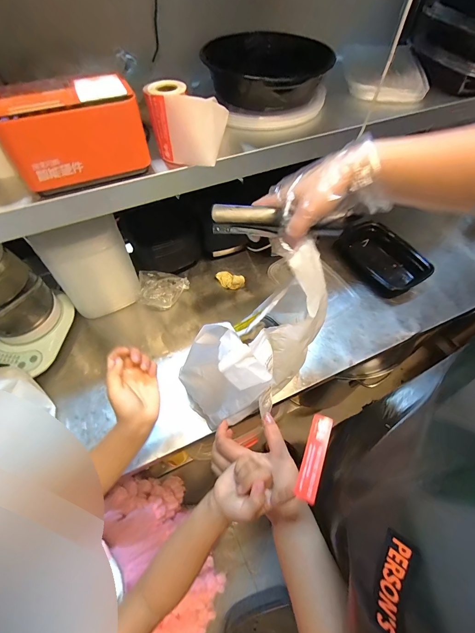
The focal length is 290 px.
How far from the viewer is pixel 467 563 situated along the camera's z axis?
168mm

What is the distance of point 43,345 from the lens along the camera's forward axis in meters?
0.564

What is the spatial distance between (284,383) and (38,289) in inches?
19.54

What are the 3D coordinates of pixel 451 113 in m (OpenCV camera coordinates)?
(0.415, -0.394, 0.582)

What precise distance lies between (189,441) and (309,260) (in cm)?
36.3

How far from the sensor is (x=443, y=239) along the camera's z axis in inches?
29.78

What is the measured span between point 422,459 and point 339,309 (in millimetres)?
439

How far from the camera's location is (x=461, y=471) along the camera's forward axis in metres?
0.202

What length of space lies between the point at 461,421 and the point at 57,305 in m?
0.679

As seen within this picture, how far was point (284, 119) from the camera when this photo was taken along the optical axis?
0.508m

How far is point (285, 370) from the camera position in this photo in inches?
18.19

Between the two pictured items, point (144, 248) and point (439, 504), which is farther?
point (144, 248)

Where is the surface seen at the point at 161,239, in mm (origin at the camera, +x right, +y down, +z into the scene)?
(-168, -168, 648)

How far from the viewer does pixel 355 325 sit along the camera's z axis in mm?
628

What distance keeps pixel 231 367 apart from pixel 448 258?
2.393ft

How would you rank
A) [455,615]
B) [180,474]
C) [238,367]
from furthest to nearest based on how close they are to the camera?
[180,474], [238,367], [455,615]

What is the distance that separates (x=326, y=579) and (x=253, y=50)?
2.744 ft

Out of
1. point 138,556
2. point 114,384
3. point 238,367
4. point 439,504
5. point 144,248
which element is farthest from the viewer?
point 144,248

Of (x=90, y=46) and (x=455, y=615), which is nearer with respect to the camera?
(x=455, y=615)

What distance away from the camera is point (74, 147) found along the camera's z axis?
1.212 feet

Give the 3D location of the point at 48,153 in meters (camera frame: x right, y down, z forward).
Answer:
(-0.231, -0.198, 0.361)

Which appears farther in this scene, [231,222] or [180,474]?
[180,474]

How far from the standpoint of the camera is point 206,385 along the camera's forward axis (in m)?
0.438
